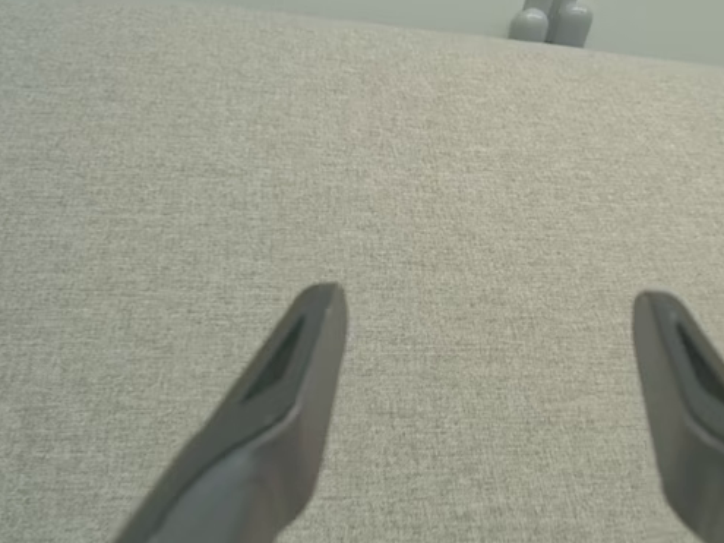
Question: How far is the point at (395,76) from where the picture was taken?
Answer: 38.1 cm

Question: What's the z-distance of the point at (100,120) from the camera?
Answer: 32.9 cm

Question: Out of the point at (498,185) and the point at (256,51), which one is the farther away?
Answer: the point at (256,51)

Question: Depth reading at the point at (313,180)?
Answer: 31.5 cm

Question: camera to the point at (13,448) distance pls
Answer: 22.8 cm

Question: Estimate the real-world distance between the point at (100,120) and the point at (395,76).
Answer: 14.7 cm

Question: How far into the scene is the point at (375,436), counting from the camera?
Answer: 23.8 cm

